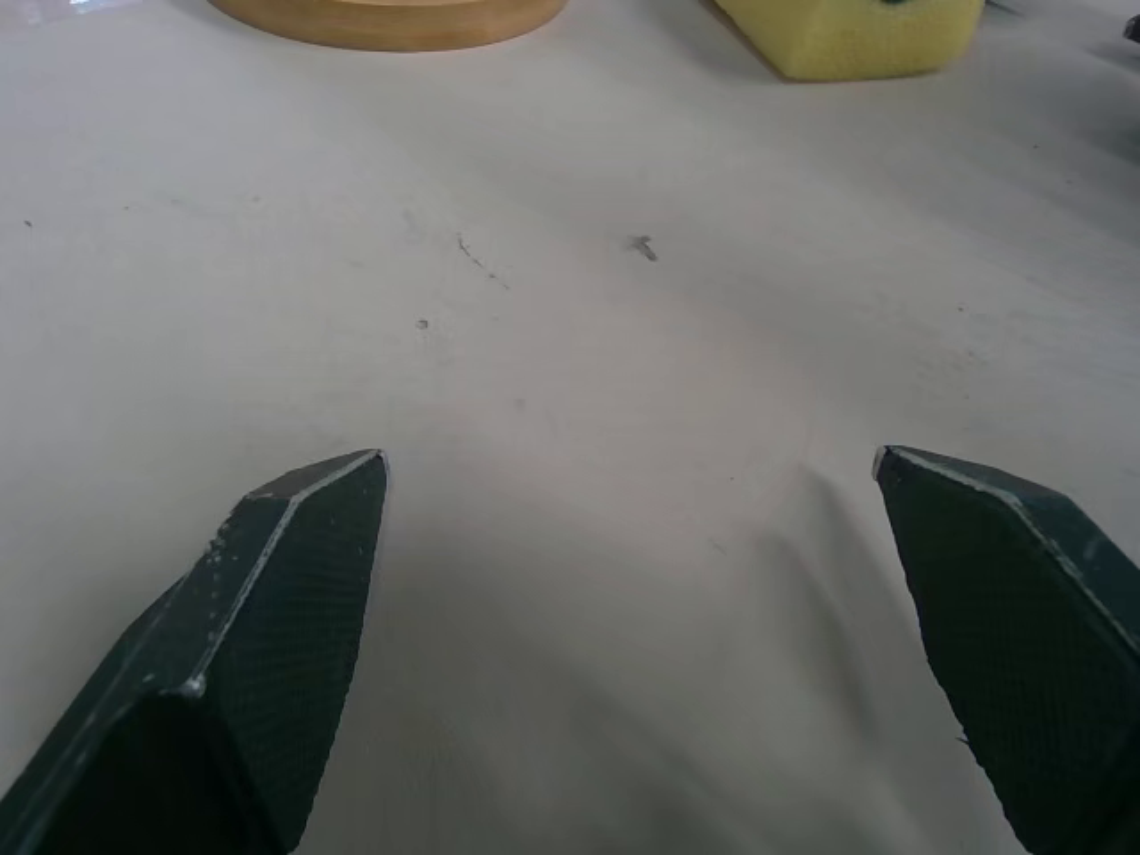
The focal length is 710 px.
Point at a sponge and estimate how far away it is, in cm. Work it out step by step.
Position in the image: (816, 40)
Edges: (752, 40), (969, 40)
Size in the image = 969 - 752 = 217 px
Physical size ~ 6.8 cm
Distance = focal length * physical size / size in the image = 710 * 6.8 / 217 = 22.2 cm
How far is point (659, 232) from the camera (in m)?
0.155
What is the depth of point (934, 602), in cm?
8.4
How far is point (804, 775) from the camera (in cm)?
8.8
